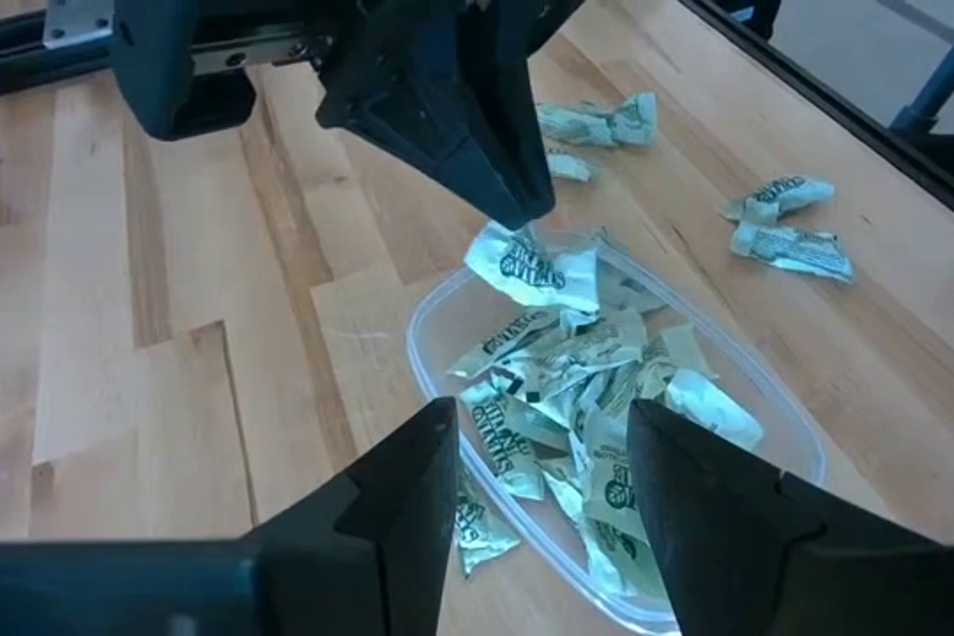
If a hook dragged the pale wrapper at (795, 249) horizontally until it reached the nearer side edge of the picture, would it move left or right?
right
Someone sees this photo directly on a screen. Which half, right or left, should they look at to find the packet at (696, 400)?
right
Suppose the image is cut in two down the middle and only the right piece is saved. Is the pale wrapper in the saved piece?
yes
